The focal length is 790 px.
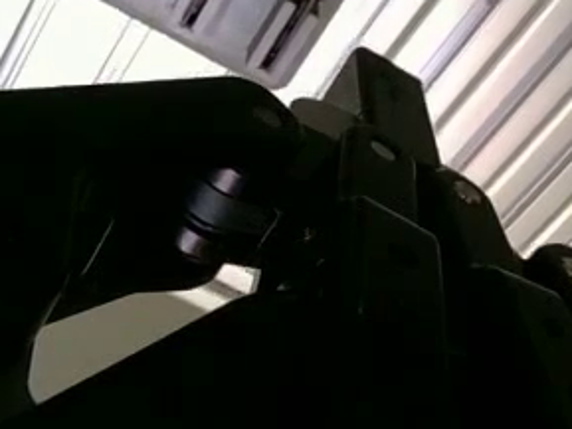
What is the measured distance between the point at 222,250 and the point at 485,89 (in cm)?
25.9

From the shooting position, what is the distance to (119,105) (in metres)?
0.099

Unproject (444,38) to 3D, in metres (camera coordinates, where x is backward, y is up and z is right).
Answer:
(-0.331, 0.076, 0.069)

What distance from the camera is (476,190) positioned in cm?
12.6

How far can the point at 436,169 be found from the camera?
13.0cm

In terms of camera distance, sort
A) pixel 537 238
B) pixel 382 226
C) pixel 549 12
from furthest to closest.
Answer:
1. pixel 537 238
2. pixel 549 12
3. pixel 382 226

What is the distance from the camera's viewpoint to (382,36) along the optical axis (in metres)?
0.332

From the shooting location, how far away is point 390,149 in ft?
0.397

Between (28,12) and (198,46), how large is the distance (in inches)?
2.93

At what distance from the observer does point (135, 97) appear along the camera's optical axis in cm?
10.2

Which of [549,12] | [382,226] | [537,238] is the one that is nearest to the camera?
[382,226]

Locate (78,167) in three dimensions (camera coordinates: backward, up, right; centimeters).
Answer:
(-8.9, 0.5, -2.3)

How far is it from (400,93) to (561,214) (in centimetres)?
25.4

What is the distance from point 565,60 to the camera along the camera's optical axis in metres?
0.333

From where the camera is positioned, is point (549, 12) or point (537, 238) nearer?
point (549, 12)

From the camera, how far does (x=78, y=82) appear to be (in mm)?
353

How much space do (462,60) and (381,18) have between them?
0.136 ft

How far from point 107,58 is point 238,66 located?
0.059 m

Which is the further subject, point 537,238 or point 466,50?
point 537,238

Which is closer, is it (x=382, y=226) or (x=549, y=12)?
(x=382, y=226)

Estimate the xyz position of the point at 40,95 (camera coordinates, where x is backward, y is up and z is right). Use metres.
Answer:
(-0.096, 0.014, -0.030)

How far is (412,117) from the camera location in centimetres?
14.8

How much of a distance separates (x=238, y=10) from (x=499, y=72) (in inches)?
4.65
